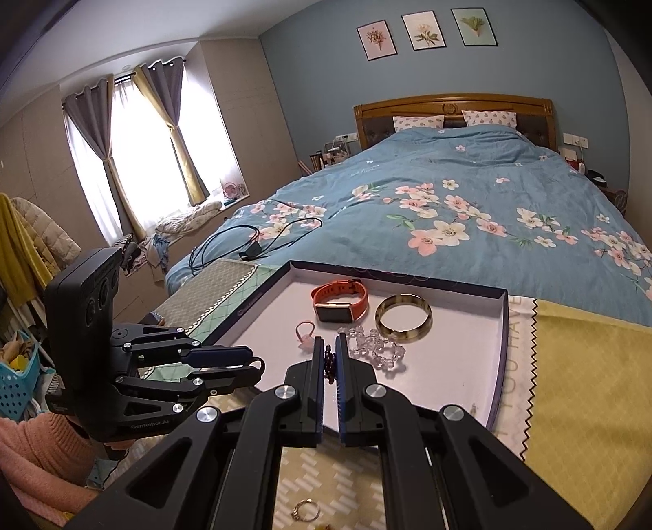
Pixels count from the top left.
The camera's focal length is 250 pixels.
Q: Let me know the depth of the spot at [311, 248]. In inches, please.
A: 22.8 in
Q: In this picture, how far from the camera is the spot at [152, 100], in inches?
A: 58.5 in
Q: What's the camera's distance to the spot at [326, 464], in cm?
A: 16.0 cm
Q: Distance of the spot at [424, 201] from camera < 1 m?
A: yes
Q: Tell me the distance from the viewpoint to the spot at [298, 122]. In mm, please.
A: 2431 mm
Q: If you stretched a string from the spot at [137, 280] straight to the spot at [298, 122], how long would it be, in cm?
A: 233.3 cm
